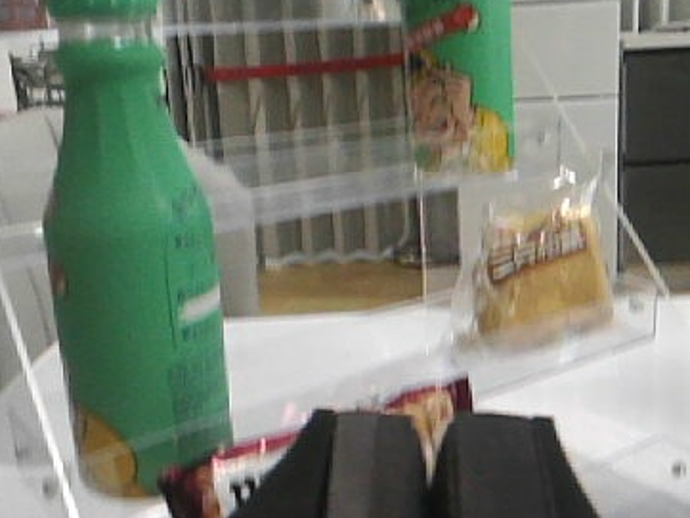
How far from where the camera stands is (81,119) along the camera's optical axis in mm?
371

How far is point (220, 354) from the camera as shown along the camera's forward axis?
0.405 meters

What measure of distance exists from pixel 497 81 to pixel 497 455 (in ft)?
1.532

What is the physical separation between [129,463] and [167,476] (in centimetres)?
2.7

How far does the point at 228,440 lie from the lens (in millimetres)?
391

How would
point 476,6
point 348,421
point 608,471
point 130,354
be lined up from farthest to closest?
point 608,471 → point 476,6 → point 130,354 → point 348,421

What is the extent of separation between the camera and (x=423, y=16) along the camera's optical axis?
538 millimetres

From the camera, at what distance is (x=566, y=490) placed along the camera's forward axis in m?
0.095

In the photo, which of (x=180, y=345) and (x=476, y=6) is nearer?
(x=180, y=345)

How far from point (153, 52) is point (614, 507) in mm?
369

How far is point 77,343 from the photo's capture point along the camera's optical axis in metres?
0.385

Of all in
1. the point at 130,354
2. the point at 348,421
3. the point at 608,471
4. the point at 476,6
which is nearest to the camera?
the point at 348,421

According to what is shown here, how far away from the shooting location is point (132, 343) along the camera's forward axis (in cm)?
37.8

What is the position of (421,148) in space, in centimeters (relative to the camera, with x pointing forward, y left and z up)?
(54.0, -4.4, 6.4)

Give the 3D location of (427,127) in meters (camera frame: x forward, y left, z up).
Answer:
(0.556, -0.049, 0.079)

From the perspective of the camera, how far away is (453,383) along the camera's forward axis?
1.398ft

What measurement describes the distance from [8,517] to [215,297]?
0.290 m

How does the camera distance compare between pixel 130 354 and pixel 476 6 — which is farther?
pixel 476 6

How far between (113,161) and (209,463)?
121 millimetres

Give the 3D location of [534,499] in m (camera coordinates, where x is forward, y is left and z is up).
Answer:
(0.092, -0.019, -0.024)

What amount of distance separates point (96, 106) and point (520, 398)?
0.451 metres

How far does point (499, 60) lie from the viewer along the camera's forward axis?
542 mm

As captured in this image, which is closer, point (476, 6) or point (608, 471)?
point (476, 6)
